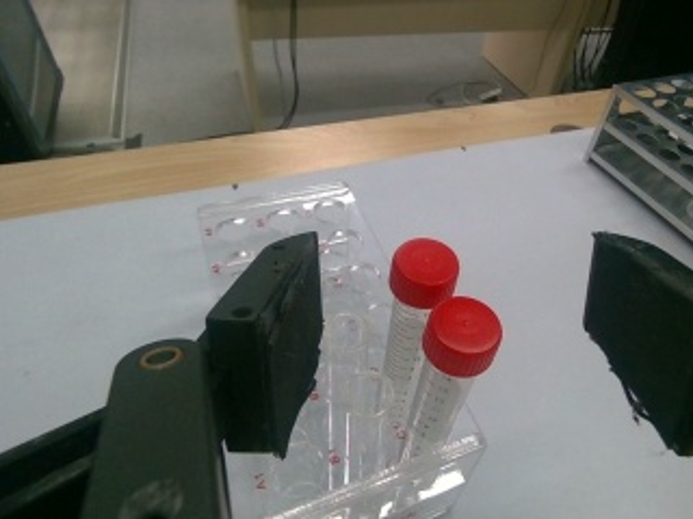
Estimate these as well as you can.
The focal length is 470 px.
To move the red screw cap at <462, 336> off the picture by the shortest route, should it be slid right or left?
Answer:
right
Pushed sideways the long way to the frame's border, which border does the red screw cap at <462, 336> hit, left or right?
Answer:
left
